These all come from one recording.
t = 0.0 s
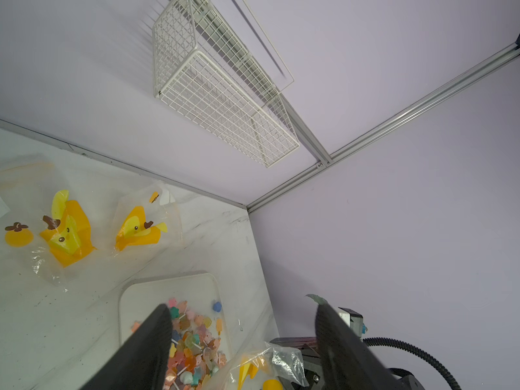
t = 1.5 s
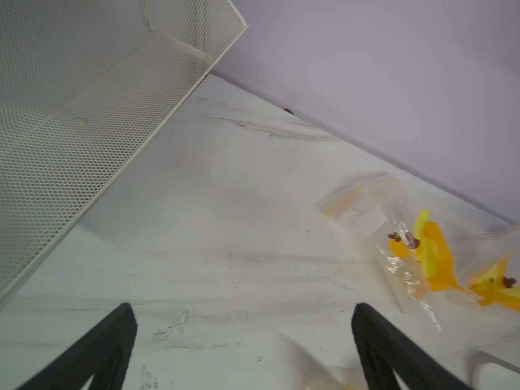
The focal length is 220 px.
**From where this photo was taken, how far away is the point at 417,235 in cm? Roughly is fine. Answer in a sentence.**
The point at 417,235 sits 34 cm from the camera.

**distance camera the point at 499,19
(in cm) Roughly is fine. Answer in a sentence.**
From where the picture was taken, the point at 499,19 is about 29 cm away.

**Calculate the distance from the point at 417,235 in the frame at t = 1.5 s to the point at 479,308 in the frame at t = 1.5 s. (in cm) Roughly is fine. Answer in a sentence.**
Taking depth into account, the point at 417,235 in the frame at t = 1.5 s and the point at 479,308 in the frame at t = 1.5 s are 16 cm apart.

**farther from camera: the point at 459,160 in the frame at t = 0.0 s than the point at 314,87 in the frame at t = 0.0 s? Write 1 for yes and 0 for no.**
1

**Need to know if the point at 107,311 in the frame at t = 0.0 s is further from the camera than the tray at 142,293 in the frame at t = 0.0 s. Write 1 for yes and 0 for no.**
0

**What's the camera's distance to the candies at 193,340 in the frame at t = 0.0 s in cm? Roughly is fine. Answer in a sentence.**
Measured from the camera, the candies at 193,340 in the frame at t = 0.0 s is 47 cm away.

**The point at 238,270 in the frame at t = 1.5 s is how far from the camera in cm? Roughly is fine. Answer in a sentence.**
Looking through the camera, the point at 238,270 in the frame at t = 1.5 s is about 30 cm away.

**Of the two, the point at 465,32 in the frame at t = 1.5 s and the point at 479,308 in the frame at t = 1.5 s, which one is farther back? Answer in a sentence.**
Of the point at 465,32 in the frame at t = 1.5 s and the point at 479,308 in the frame at t = 1.5 s, the one sitting further away is the point at 479,308 in the frame at t = 1.5 s.

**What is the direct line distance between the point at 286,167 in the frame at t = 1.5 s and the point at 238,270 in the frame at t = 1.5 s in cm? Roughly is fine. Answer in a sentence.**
The distance from the point at 286,167 in the frame at t = 1.5 s to the point at 238,270 in the frame at t = 1.5 s is 19 cm.

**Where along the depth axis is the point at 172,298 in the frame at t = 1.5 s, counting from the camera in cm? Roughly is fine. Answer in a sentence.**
The camera sees the point at 172,298 in the frame at t = 1.5 s at a depth of 27 cm.

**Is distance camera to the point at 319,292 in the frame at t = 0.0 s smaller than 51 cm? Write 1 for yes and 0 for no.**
0

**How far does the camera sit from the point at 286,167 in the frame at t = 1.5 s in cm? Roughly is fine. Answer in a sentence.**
The z-distance from the camera to the point at 286,167 in the frame at t = 1.5 s is 40 cm.

